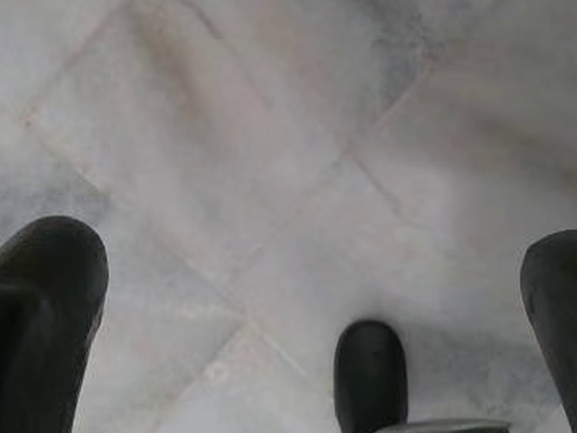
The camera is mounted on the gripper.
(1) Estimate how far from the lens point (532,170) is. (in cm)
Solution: 60.7 centimeters
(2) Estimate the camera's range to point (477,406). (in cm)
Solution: 60.7 centimeters
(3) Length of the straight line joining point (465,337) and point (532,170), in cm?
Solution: 16.4 centimeters
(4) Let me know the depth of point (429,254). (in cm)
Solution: 61.2 centimeters
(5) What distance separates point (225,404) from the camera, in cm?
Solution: 61.6 centimeters
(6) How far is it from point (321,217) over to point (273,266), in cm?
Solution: 6.3 centimeters
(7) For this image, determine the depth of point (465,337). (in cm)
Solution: 60.9 centimeters
